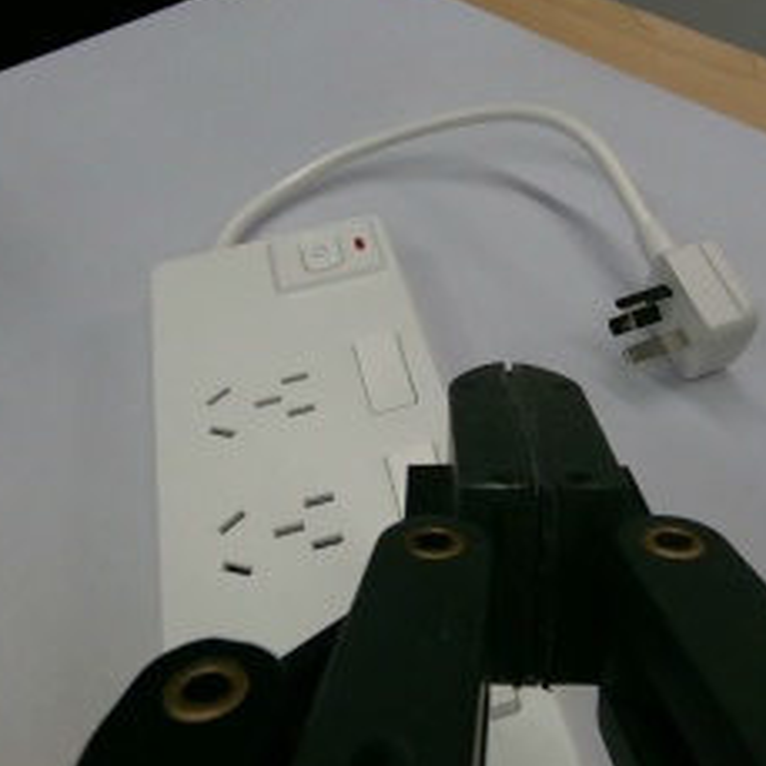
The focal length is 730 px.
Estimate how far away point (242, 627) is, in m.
0.17
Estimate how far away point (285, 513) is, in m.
0.19
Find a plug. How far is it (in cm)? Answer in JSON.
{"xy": [694, 309], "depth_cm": 21.6}
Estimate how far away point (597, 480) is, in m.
0.07
